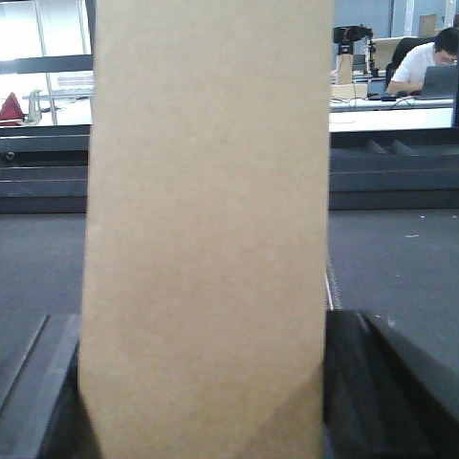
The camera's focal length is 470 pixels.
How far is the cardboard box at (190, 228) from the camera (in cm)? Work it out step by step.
Actual span ~ 4.7 cm
Endpoints: (87, 226), (326, 232)
Span in pixels = sqrt((326 - 87)**2 + (232 - 226)**2) = 239 px
Distance from the camera = focal length * actual span / span in pixels = 470 * 4.7 / 239 = 9.2 cm
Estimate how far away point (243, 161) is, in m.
0.09
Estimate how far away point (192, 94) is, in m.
0.09
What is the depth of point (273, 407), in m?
0.09
